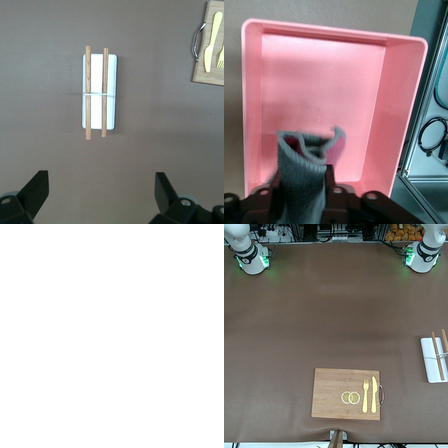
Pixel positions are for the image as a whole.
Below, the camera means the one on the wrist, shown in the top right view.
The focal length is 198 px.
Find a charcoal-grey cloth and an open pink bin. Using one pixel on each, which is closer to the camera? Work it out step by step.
Charcoal-grey cloth: pixel (301, 173), depth ≈ 12.7 cm
Open pink bin: pixel (379, 107), depth ≈ 38.1 cm
Comparison: 12.7 < 38.1
Closer to the camera: charcoal-grey cloth
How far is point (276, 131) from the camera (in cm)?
37.6
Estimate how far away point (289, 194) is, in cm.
13.1
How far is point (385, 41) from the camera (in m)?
0.316
